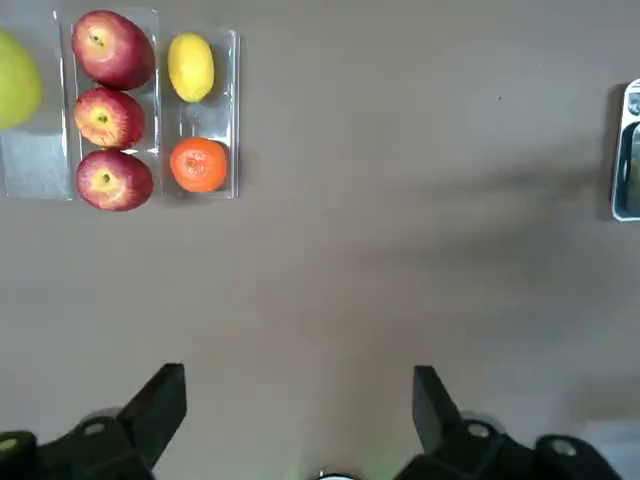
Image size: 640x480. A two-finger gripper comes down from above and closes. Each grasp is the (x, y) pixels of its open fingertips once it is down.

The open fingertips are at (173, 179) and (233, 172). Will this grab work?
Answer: No

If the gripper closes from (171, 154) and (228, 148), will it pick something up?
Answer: No

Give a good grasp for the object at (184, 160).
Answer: [[197, 132], [205, 197]]

